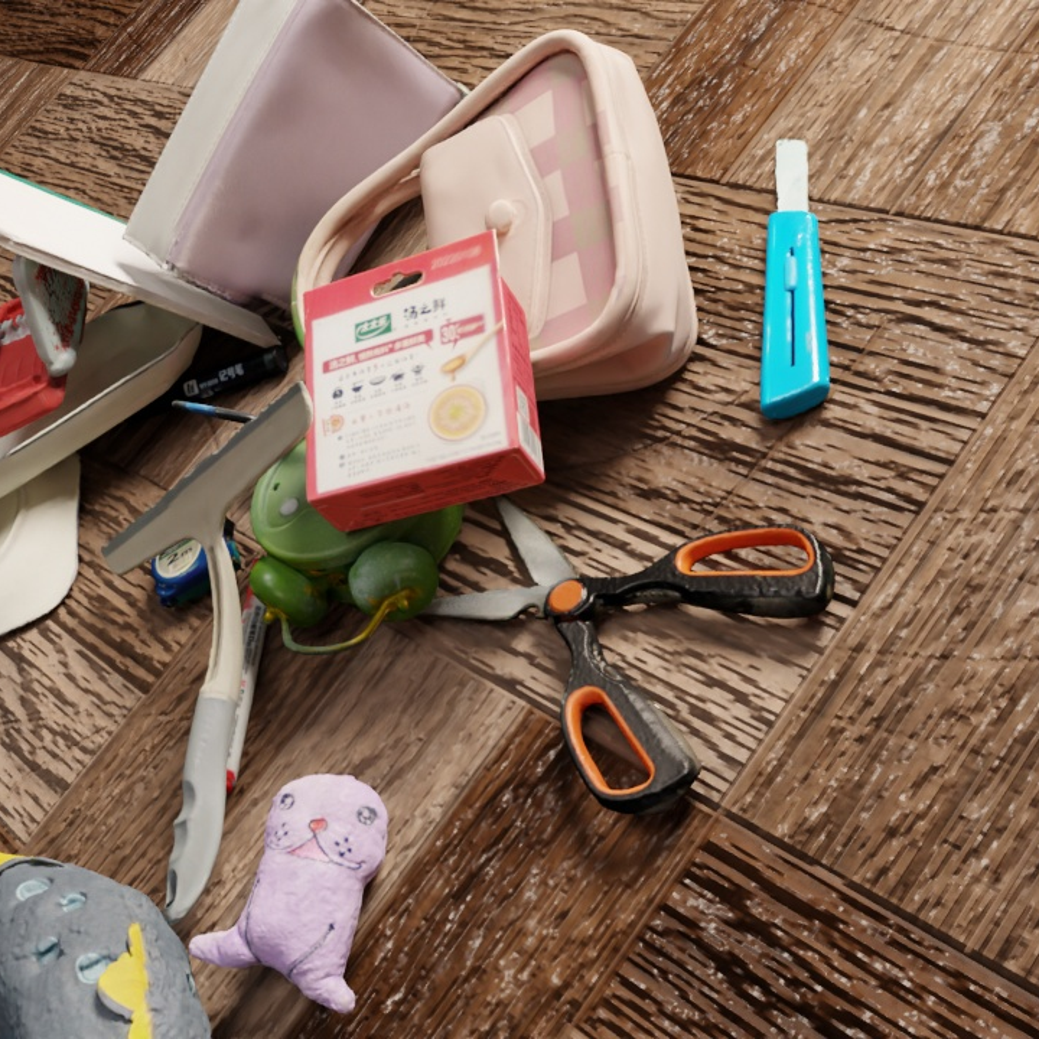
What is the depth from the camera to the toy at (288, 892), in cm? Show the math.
Opposite edges: (353, 776), (279, 973)
Real size across the line of sight ≈ 10.0 cm
Size in the image = √((353 − 279)² + (973 − 776)²) = 210 px
Focal length ≈ 1320 px
Depth = focal length × real size ÷ size in the image = 1320 × 10.0 ÷ 210 = 62.9 cm
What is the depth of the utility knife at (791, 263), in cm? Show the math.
Opposite edges: (796, 139), (794, 416)
Real size across the line of sight ≈ 15.0 cm
Size in the image = √((796 − 794)² + (416 − 139)²) = 277 px
Depth = focal length × real size ÷ size in the image = 1320 × 15.0 ÷ 277 = 71.5 cm
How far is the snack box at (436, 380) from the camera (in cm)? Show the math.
Opposite edges: (421, 252), (421, 513)
Real size across the line of sight ≈ 13.3 cm
Size in the image = 513 − 252 = 261 px
Depth = focal length × real size ÷ size in the image = 1320 × 13.3 ÷ 261 = 67.3 cm
